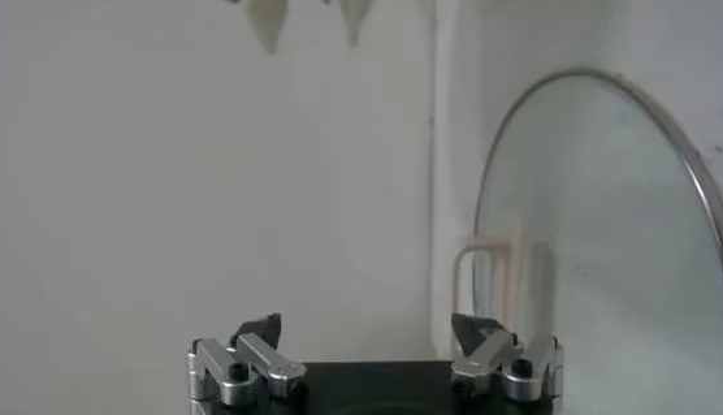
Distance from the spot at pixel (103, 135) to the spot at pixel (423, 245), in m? Straight line: 0.491 meters.
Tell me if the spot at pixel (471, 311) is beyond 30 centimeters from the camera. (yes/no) Yes
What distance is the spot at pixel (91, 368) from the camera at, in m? That's 0.639 meters.
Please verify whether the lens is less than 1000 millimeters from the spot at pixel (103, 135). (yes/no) Yes
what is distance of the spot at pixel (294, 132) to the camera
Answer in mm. I'd say 613 millimeters.
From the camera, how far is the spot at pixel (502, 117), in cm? Around 36.8 centimeters.
